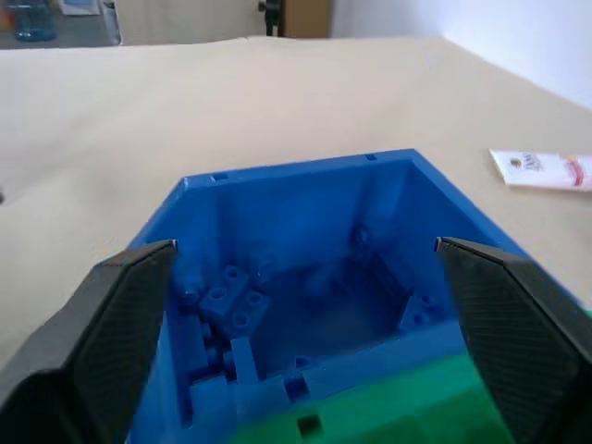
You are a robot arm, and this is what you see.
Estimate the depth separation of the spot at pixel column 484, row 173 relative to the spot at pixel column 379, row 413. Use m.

By about 0.24 metres.

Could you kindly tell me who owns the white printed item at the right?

I can't tell from the photo who owns it.

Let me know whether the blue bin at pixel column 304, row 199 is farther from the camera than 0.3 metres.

Nope

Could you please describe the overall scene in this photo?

A blue bin containing several blue toy bricks sits on a pale tabletop, with a green item in front of it. Two dark gripper fingers reach in from the left and right edges. A white packet or tube with some printing lies on the table at the right, and the background is blurry.

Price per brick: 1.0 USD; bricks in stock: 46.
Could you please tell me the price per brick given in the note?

The price given is 1.0 USD per brick.

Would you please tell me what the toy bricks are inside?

The blue bin.

